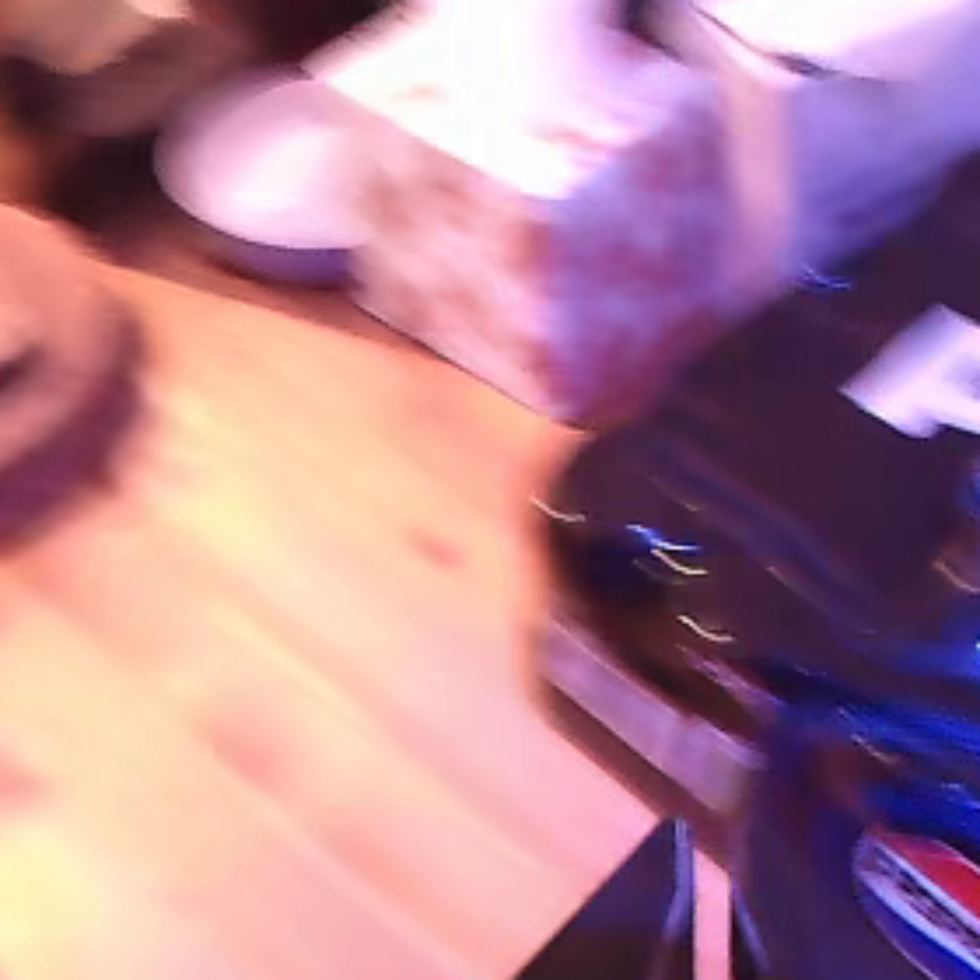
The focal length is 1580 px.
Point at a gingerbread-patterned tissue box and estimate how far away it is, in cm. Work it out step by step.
Position in the image: (558, 246)
Edges: (361, 203), (730, 242)
Span in the image = √((730 - 361)² + (242 - 203)²) = 371 px
True span ≈ 15.3 cm
Distance = focal length × true span / span in the image = 1580 × 15.3 / 371 = 65.2 cm
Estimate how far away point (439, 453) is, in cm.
65.6
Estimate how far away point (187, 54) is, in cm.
76.8
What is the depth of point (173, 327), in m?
0.70
